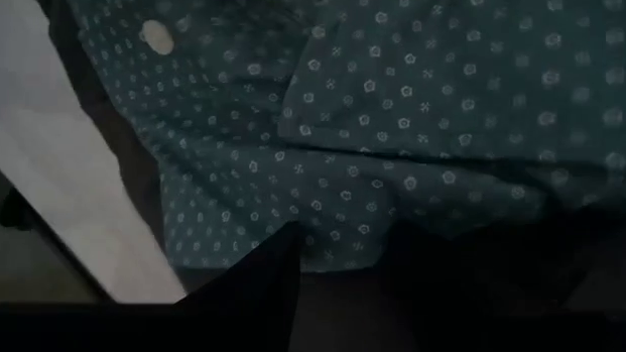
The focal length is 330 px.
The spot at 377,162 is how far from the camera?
Around 9.8 centimetres.

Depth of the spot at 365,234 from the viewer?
Around 10.5 centimetres.

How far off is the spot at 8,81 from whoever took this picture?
It's 25.1 centimetres away.

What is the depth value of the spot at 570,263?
Looks like 9.2 centimetres.

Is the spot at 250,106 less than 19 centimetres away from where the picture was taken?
Yes.

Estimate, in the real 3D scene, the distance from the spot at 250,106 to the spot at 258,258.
Around 6.5 centimetres.

